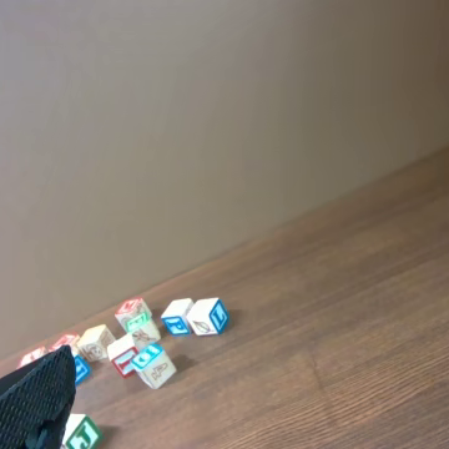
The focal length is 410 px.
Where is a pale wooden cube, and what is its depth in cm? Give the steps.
Location: (95, 341)
Opposite edges: (87, 330), (105, 357)
Size in the image = √((105 − 87)² + (357 − 330)²) = 32 px
Real size ≈ 4.2 cm
Distance from the camera = focal length × real size ÷ size in the image = 410 × 4.2 ÷ 32 = 53.8 cm
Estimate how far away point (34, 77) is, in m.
0.516
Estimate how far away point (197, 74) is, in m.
0.557
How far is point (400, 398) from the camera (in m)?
0.298
